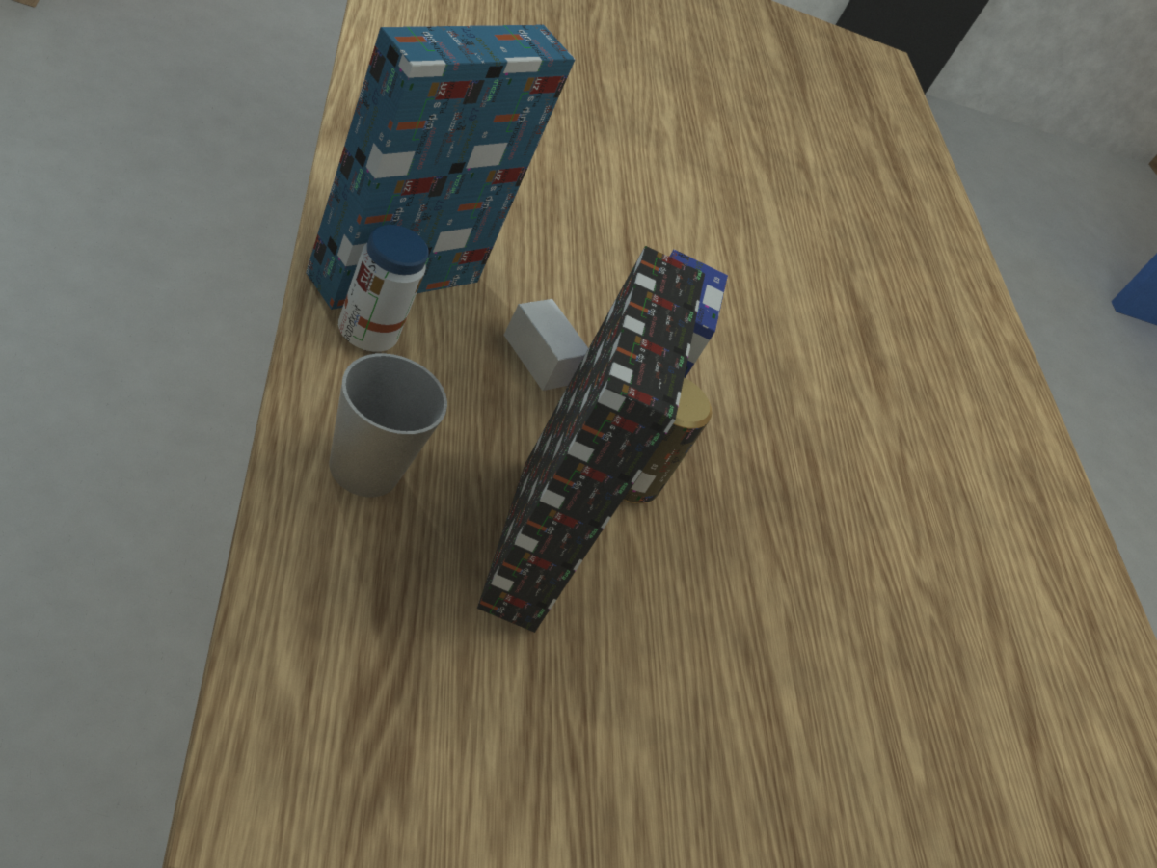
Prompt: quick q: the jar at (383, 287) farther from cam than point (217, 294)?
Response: No

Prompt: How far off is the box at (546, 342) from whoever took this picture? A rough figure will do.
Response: About 120 cm

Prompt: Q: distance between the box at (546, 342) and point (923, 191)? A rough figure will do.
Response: About 92 cm

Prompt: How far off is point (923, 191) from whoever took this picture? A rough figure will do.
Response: About 186 cm

